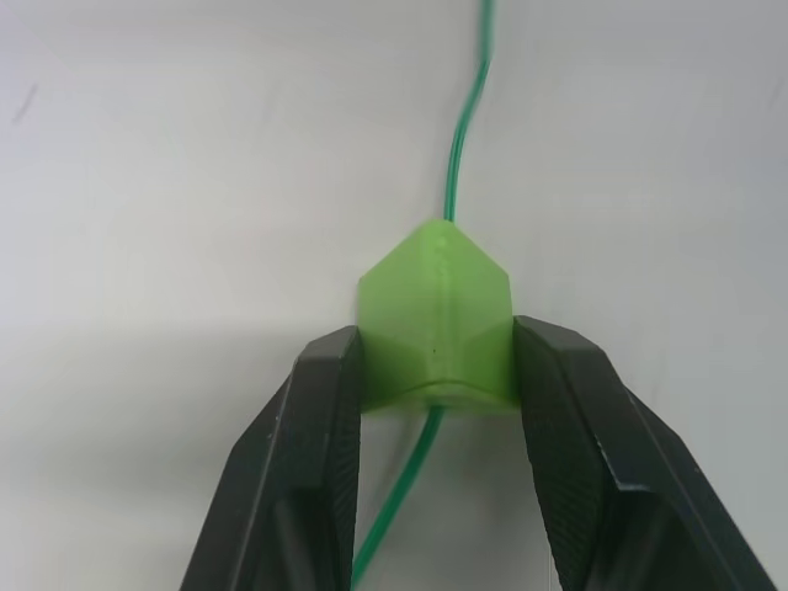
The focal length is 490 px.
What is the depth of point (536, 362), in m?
0.08
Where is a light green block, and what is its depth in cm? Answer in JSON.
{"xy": [437, 321], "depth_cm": 8.5}
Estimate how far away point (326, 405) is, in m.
0.07
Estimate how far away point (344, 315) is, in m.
0.11
